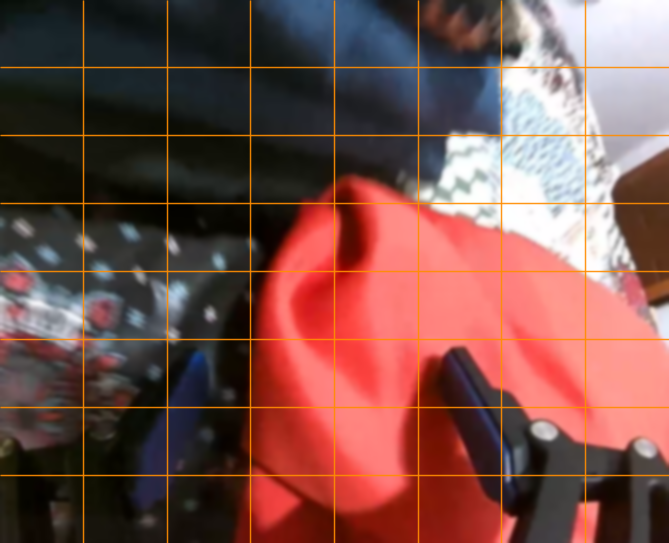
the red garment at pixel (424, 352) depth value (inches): 4.9
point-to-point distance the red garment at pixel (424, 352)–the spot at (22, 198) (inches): 6.9
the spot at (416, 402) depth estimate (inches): 4.6
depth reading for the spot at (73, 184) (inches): 5.2
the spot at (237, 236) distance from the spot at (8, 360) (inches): 4.7
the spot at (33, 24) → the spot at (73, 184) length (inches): 3.3
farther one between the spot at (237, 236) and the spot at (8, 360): spot at (237, 236)
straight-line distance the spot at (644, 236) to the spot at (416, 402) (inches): 85.6
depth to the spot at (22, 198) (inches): 4.8
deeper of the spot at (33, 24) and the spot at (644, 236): spot at (644, 236)
